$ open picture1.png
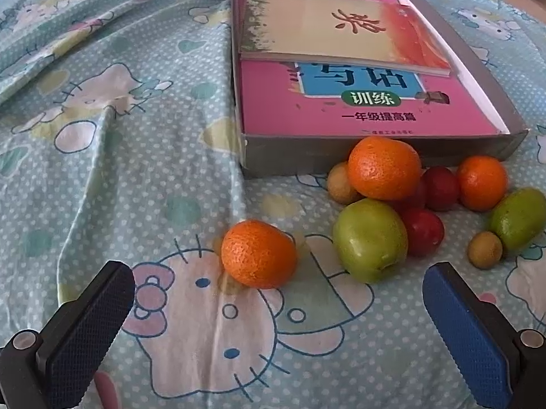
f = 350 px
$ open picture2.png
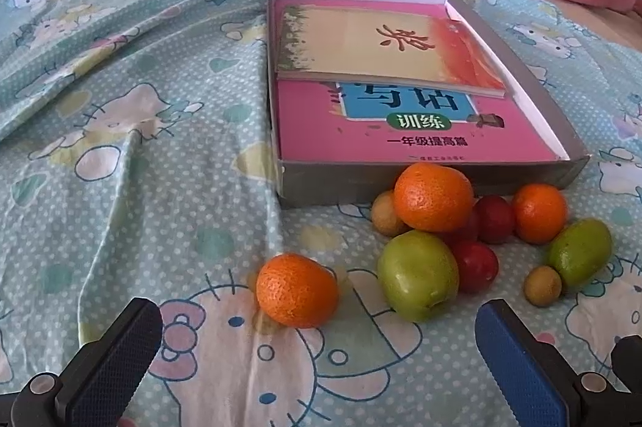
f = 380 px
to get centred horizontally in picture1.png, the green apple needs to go left.
